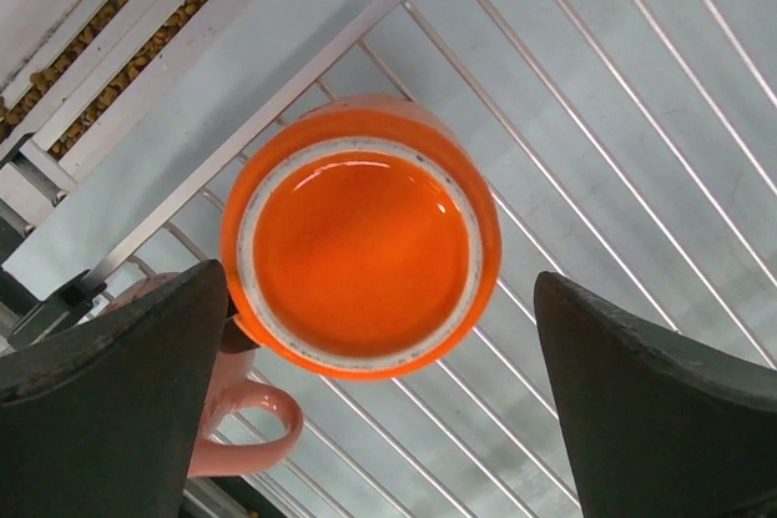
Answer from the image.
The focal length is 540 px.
Give the lateral move that would center the gripper on the mug near (235, 392). Answer in inches. Use signs: + is right.
=> -2.3
How far is the orange cup from the end of the gripper fingers, in inches?
=> 0.5
